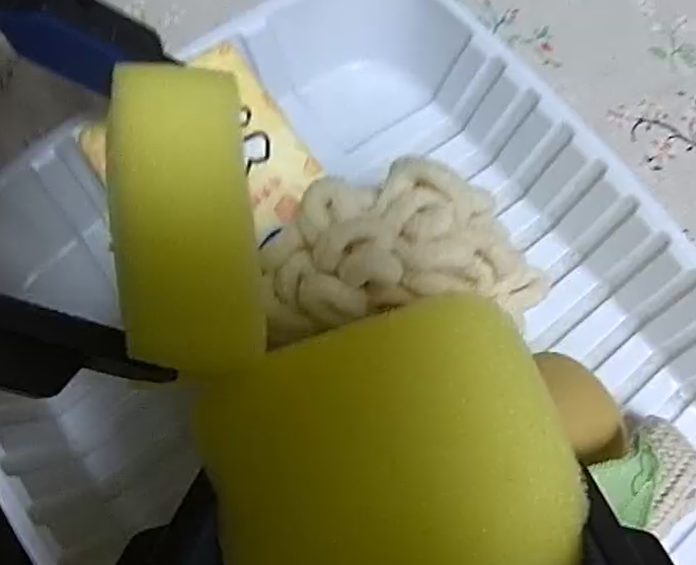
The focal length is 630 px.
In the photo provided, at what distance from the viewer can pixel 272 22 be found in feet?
0.613

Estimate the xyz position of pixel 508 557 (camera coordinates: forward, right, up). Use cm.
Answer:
(8.1, 2.3, -4.0)

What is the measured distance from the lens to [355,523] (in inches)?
3.45

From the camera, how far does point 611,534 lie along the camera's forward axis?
0.083m

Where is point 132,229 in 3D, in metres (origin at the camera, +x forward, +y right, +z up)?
(0.104, -0.038, 0.010)

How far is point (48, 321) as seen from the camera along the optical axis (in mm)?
99

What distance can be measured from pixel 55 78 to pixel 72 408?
122 mm

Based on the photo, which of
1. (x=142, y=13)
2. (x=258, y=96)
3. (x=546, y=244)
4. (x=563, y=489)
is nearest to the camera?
(x=563, y=489)

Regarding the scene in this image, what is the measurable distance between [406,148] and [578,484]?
0.425ft

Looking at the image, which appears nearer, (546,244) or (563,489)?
(563,489)

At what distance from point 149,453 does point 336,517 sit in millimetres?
92

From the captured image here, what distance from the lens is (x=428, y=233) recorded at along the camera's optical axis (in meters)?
0.136

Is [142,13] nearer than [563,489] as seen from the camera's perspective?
No

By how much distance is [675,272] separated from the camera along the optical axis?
0.532ft

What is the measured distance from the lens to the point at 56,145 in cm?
16.8

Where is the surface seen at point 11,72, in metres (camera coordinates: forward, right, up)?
(0.207, -0.131, 0.082)

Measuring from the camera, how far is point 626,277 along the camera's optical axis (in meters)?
0.175

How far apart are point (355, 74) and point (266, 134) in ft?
0.205

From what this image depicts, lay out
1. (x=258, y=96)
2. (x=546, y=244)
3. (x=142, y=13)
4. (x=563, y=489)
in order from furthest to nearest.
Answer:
(x=142, y=13) → (x=546, y=244) → (x=258, y=96) → (x=563, y=489)

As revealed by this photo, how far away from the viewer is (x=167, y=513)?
15.8 cm

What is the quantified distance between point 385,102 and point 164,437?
12.5cm

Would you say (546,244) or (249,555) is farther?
(546,244)

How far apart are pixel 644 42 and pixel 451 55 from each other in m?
0.087
